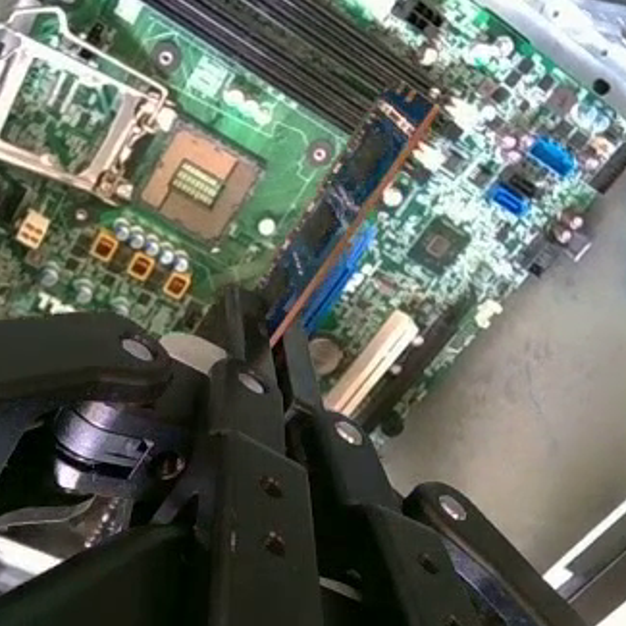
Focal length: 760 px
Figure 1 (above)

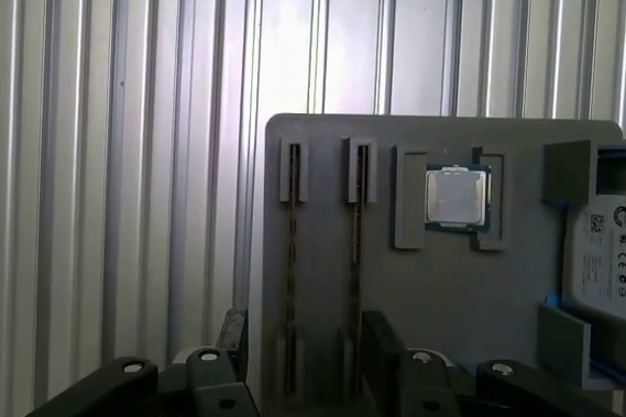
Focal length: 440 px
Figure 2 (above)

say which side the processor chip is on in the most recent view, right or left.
right
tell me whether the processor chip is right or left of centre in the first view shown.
left
